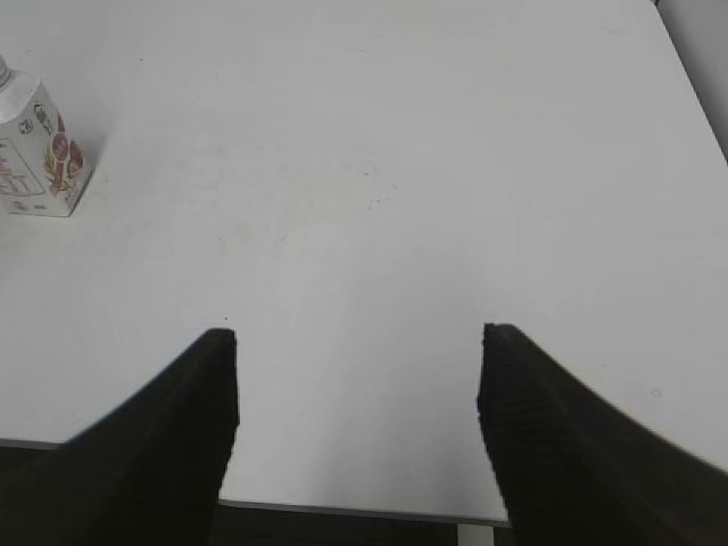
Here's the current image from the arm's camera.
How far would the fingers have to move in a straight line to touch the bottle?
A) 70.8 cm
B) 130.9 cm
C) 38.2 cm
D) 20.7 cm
C
